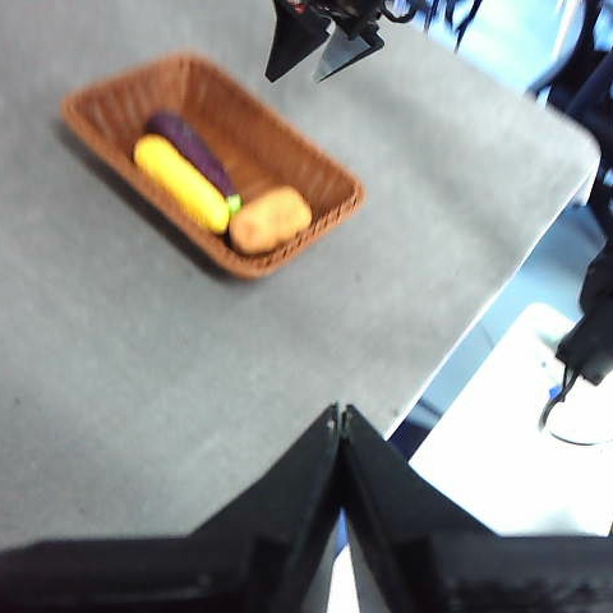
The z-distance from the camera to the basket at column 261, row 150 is 0.68 m.
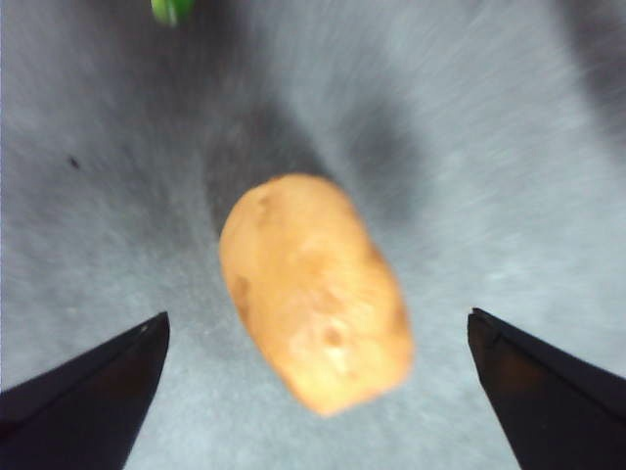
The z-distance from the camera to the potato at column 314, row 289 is 0.14 m.
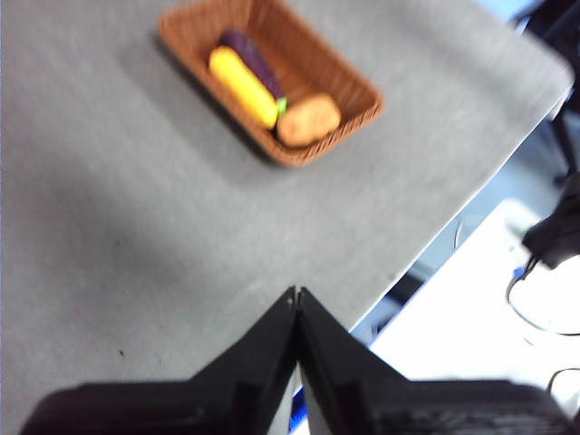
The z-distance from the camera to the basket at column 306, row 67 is 0.61 m.
